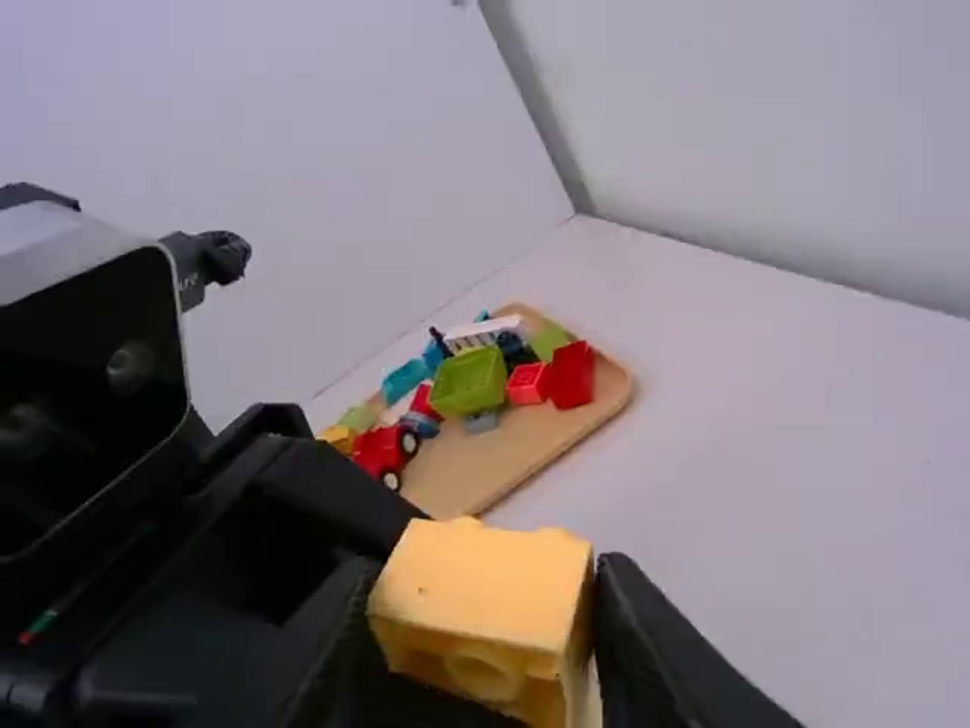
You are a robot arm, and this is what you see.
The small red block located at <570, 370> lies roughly 423 mm from the fingertips.
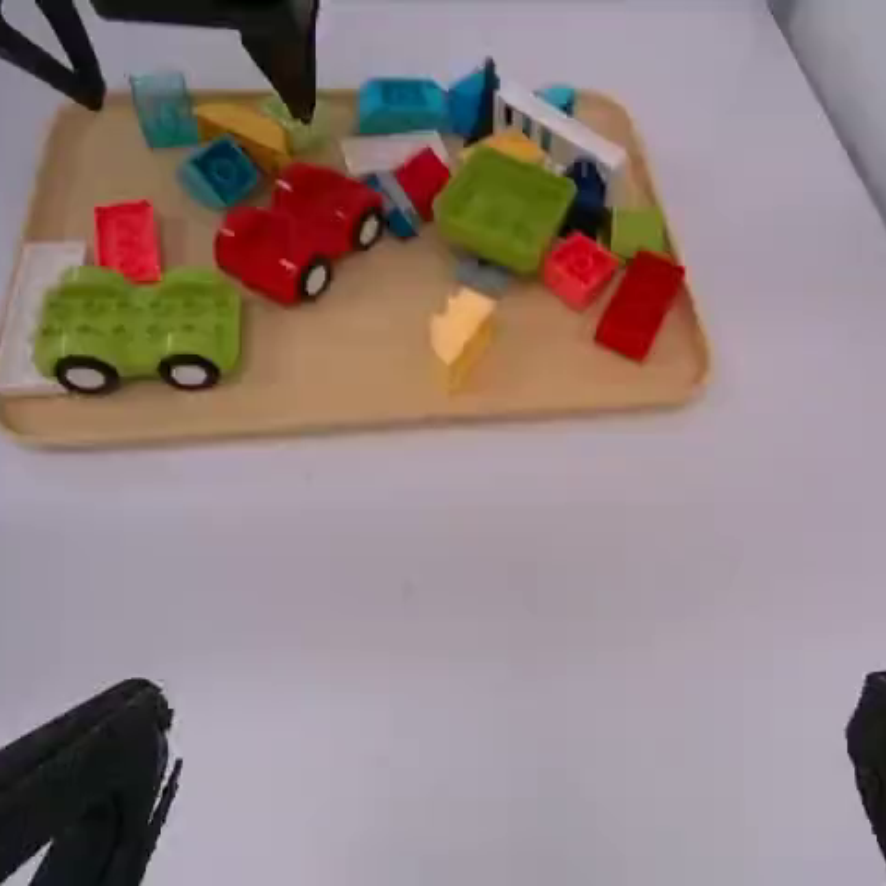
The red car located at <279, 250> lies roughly 353 mm from the fingertips.
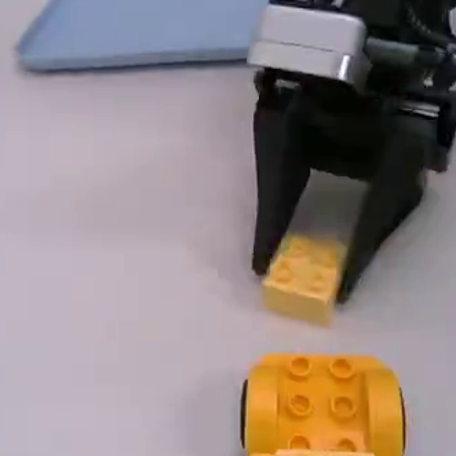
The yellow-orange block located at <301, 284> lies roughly 159 mm from the fingertips.
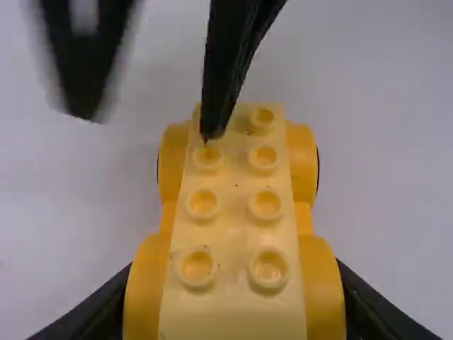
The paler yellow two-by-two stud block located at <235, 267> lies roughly 35 mm from the fingertips.
